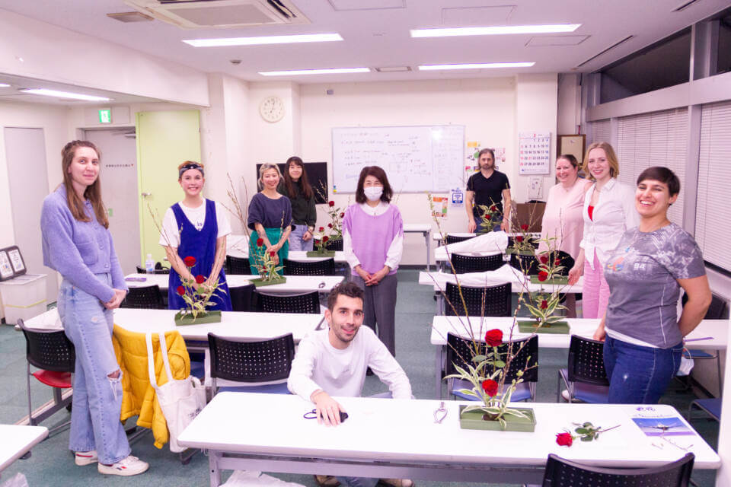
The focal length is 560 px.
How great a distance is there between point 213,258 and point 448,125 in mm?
5169

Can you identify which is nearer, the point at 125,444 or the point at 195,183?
the point at 125,444

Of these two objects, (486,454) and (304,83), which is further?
(304,83)

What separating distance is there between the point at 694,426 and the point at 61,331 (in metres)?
3.71

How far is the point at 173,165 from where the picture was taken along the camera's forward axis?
277 inches

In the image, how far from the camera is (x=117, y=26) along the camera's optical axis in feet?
13.9

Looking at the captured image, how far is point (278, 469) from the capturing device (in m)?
2.03

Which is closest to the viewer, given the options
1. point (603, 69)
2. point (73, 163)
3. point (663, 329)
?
point (663, 329)

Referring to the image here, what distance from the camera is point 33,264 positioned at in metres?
6.54

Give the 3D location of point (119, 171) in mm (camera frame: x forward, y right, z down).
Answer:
(7461, -3266, -957)

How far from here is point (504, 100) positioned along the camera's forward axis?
7.96m

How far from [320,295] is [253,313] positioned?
1.20 meters

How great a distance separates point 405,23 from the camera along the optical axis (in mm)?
4445

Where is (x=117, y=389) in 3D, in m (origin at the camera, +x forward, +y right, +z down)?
(2.94, -1.30, 0.77)

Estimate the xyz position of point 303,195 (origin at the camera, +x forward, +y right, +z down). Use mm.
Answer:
(5621, -622, -485)

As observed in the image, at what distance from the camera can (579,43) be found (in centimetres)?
542

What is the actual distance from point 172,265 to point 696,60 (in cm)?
449

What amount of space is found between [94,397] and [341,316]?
1.48m

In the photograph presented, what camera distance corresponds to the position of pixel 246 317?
3500 millimetres

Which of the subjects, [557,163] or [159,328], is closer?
[159,328]

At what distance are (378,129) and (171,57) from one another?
10.9 ft

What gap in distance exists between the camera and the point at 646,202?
237cm

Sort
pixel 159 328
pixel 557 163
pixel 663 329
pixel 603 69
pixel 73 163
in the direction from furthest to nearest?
pixel 603 69 > pixel 557 163 > pixel 159 328 > pixel 73 163 > pixel 663 329
